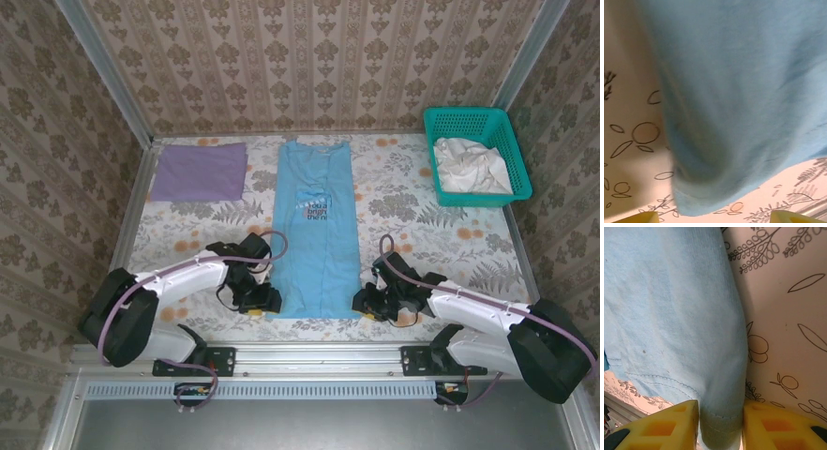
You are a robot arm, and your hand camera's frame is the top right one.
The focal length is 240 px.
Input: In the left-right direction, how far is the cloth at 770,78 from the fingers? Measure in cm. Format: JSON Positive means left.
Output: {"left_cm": -1.9}
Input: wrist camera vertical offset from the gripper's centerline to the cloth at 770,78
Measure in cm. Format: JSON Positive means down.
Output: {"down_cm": -5.3}
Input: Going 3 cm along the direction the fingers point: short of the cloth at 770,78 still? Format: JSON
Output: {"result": false}
